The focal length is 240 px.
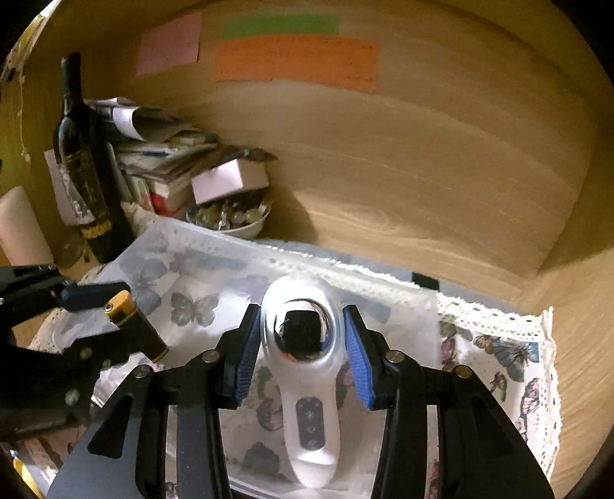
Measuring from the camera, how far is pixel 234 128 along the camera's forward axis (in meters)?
0.28

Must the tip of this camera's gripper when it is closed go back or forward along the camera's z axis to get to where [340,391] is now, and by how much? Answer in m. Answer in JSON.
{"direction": "forward", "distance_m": 0.039}

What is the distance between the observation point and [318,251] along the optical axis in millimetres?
290

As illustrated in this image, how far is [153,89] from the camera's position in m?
0.26

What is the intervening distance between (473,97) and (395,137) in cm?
10.7

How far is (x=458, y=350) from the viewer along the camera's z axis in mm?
196

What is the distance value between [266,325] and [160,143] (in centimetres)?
25.5

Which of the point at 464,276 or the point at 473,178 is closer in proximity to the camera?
the point at 473,178

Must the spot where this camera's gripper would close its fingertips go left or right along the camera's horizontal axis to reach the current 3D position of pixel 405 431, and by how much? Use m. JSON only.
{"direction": "right", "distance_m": 0.026}

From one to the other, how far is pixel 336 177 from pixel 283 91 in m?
0.12

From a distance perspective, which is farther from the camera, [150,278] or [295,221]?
[295,221]

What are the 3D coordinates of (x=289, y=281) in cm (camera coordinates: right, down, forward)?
(-0.6, 1.4, 12.4)

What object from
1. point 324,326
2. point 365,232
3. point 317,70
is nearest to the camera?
point 324,326

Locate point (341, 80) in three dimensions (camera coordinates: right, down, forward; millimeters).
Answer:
(44, -186, 200)

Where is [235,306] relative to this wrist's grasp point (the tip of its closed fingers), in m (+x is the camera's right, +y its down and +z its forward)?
(-0.065, 0.014, 0.096)

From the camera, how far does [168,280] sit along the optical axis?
0.771 feet

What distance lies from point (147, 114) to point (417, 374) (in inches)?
13.20

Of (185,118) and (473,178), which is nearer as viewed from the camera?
(473,178)

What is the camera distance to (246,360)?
0.08 metres

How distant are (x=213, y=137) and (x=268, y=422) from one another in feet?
1.09

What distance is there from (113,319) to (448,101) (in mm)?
345

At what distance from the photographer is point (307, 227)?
33.0 cm

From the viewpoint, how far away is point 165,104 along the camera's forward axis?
27.4 cm

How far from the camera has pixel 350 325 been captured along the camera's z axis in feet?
0.33

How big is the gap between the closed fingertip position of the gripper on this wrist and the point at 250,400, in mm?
91

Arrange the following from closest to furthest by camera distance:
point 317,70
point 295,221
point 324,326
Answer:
point 324,326 → point 317,70 → point 295,221

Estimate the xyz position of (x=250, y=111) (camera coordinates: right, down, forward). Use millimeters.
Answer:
(-63, -180, 254)
